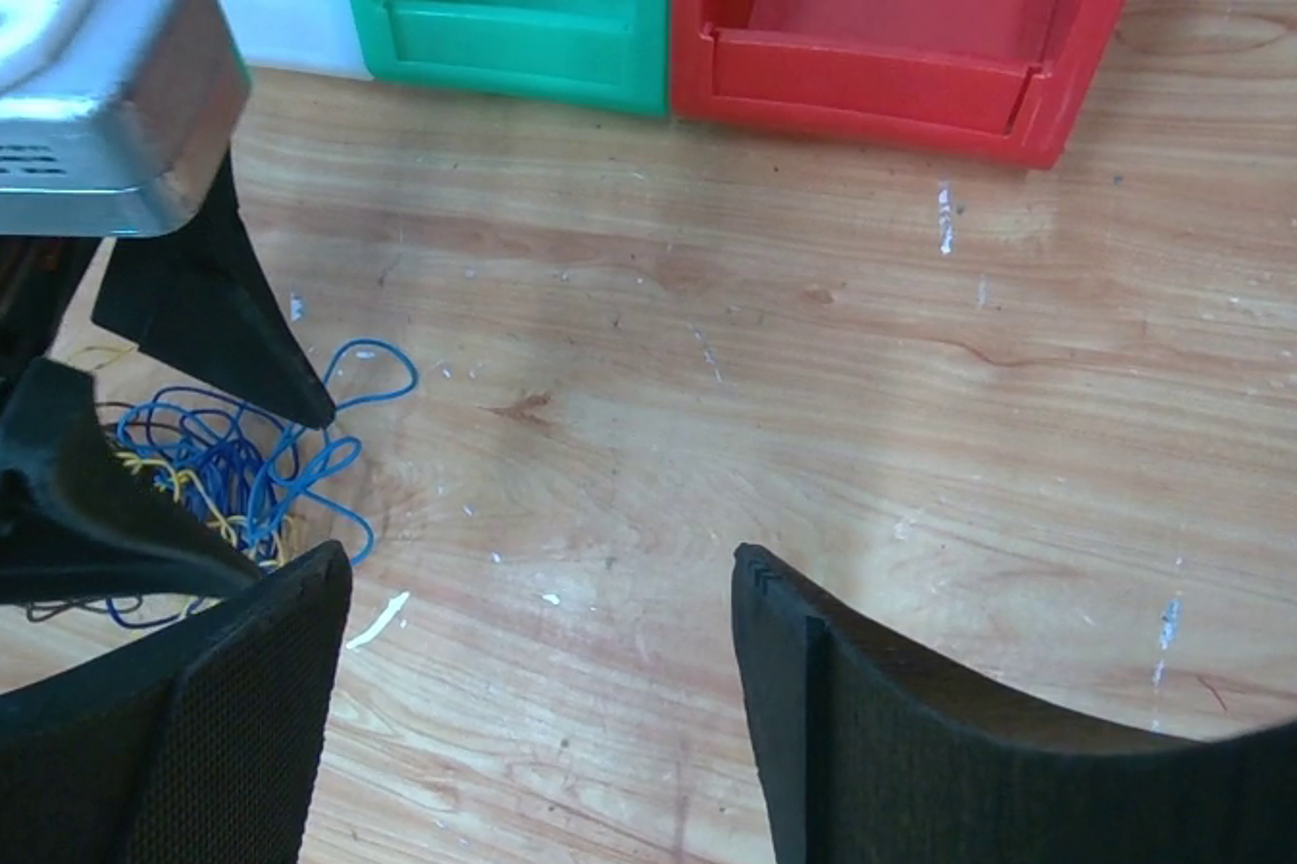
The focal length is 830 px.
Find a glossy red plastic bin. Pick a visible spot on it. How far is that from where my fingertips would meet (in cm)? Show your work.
Where the fingertips would meet: at (542, 566), depth ≈ 14.9 cm
Glossy red plastic bin: at (953, 76), depth ≈ 23.6 cm
Ahead = object depth - fingertip depth = 23.6 - 14.9 = 8.7 cm
Right of the fingertips ≈ 11.4 cm
Down from the fingertips ≈ -12.9 cm
Straight-line distance = √(ahead² + right² + down²) = √(8.7² + 11.4² + (-12.9)²) = 19.3 cm
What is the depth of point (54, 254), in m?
0.172
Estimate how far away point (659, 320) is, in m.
0.299
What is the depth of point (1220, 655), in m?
0.235
